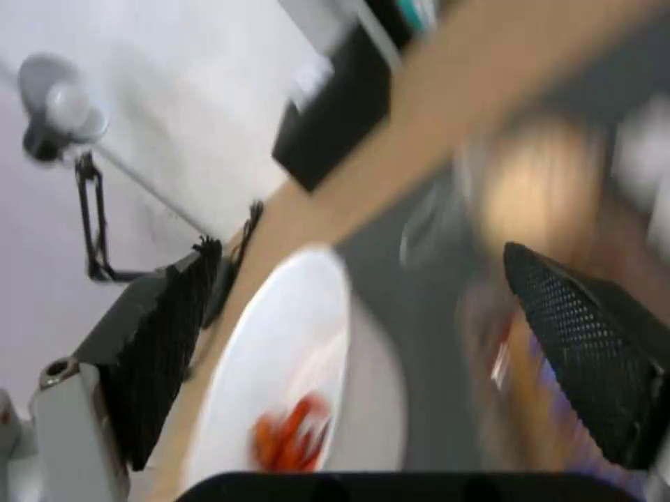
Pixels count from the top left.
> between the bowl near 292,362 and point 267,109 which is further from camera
Point 267,109 lies farther out.
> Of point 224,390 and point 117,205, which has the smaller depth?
Point 224,390 is nearer.
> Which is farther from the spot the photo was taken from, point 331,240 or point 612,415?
That would be point 331,240.
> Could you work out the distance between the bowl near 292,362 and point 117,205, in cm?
75.0 cm
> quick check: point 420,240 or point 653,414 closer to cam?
Looks like point 653,414.
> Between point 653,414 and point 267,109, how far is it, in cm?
approx 72.2 cm
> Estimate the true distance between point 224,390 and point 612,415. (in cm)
Looks like 37.5 cm.
